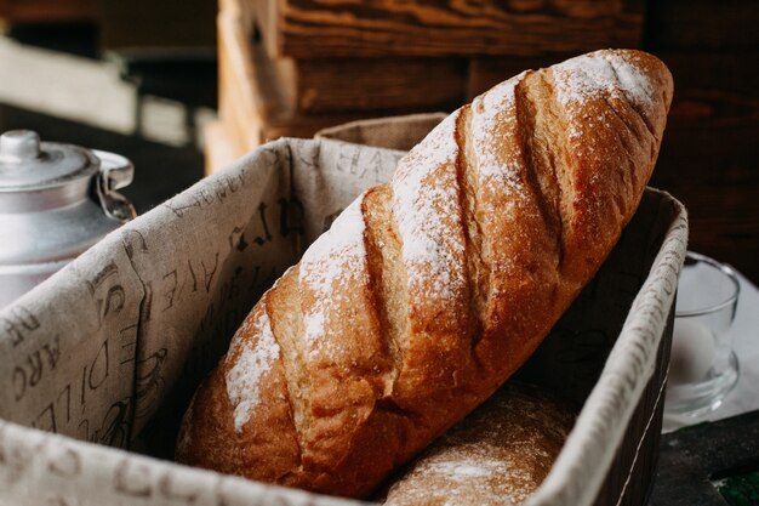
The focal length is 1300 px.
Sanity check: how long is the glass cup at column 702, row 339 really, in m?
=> 0.084 m or so.
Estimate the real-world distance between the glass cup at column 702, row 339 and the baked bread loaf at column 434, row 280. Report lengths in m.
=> About 0.204 m.
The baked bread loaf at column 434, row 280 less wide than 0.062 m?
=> no
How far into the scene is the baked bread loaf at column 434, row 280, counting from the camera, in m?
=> The baked bread loaf at column 434, row 280 sits about 0.537 m away.
